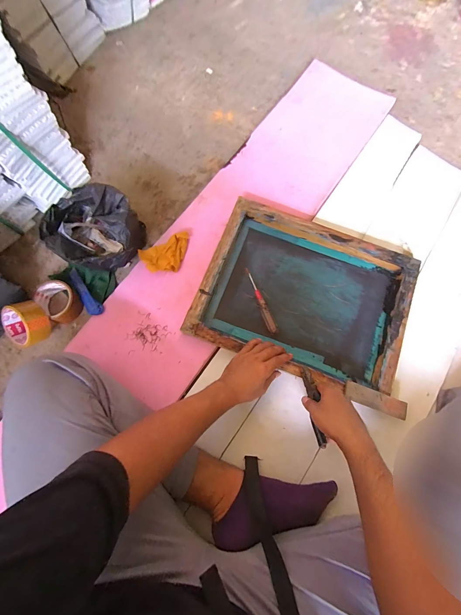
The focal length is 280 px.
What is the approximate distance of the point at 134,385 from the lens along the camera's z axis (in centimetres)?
59.0

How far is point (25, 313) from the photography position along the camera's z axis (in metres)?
0.544

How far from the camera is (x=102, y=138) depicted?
29.03 inches

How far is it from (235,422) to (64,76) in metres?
1.030

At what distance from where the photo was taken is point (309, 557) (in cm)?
41.1

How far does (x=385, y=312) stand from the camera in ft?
2.091

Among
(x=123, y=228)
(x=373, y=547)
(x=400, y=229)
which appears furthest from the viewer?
(x=400, y=229)

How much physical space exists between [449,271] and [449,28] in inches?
32.52

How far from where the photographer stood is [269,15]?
86.5cm

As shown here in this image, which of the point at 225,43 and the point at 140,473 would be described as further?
the point at 225,43

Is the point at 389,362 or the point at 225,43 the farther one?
the point at 225,43

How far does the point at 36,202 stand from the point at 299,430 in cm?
79.3

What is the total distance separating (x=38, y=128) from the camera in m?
0.569

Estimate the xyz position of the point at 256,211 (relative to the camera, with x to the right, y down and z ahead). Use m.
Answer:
(0.062, -0.232, 0.667)

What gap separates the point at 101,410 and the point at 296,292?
456mm

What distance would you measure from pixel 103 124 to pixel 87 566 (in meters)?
0.913

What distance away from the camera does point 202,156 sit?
29.43 inches

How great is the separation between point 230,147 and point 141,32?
0.486 metres

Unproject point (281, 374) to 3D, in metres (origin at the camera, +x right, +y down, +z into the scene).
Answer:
(0.112, 0.146, 0.600)

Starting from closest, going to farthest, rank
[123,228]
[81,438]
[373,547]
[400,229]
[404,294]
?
1. [373,547]
2. [81,438]
3. [123,228]
4. [404,294]
5. [400,229]

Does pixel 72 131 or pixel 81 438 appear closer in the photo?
pixel 81 438

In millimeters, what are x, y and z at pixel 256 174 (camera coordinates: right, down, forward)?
(69, -347, 721)

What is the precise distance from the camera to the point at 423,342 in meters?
0.636
